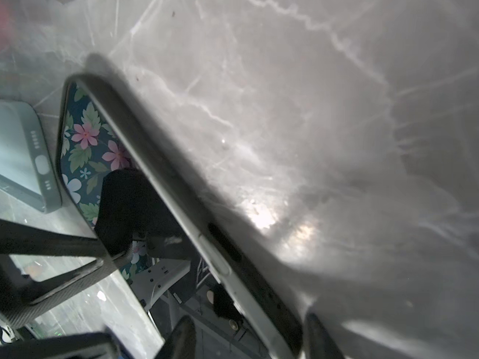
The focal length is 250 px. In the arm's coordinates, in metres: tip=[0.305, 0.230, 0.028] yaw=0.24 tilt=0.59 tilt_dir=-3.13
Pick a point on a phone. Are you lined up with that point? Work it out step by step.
Phone: pixel (265, 322)
Where the gripper would land: (247, 319)
Error right in the picture ≈ 0.009 m
Error up in the picture ≈ 0.006 m
Picture right, in the arm's axes = (cos(yaw), sin(yaw)) = (cos(0.24), sin(0.24)) = (0.971, 0.238)
Picture up, in the arm's axes = (-sin(yaw), cos(yaw)) = (-0.238, 0.971)
Move = error right × picture right + error up × picture up = 0.009 × (0.971, 0.238) + 0.006 × (-0.238, 0.971) = (0.007, 0.008) m
Target = tip + move = (0.305, 0.230) + (0.007, 0.008) = (0.312, 0.238) m
Length of the move = √(0.007² + 0.008²) = 0.011 m
Lined up (within 0.02 m)? 0.011 < 0.02, so yes
